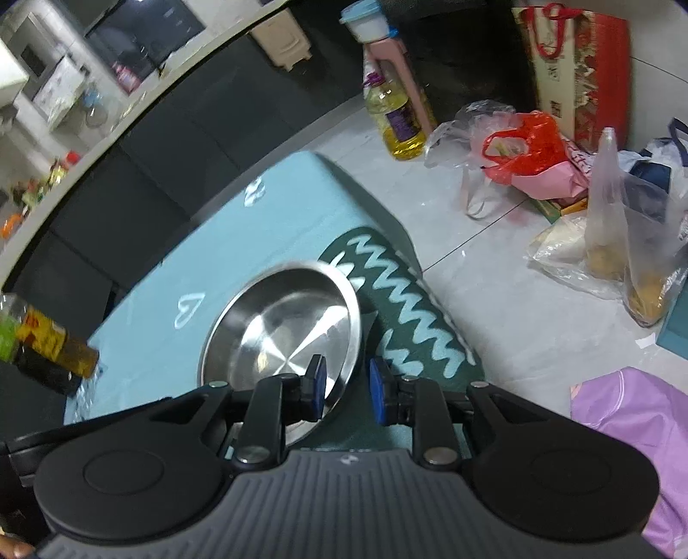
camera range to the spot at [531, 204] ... 76 cm.
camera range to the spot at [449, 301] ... 76 cm.
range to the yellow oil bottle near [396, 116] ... 100 cm.
